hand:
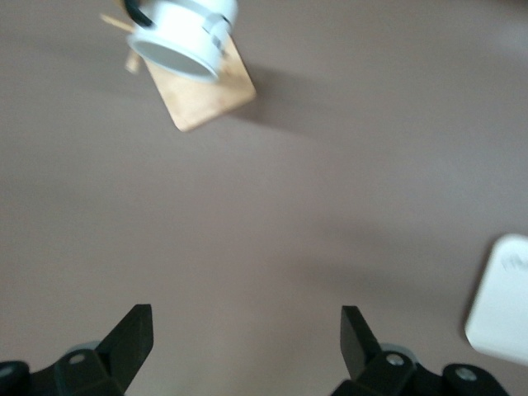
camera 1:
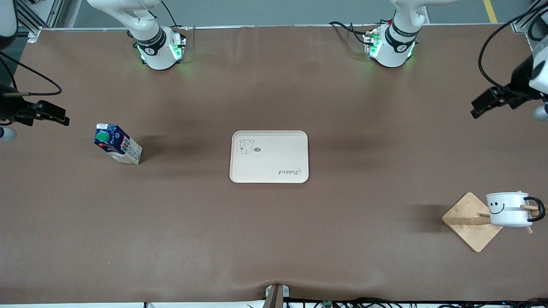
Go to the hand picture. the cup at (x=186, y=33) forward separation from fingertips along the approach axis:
16 centimeters
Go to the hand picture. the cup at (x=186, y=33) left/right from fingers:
left 7 centimeters
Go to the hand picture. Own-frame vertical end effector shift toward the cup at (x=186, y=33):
up
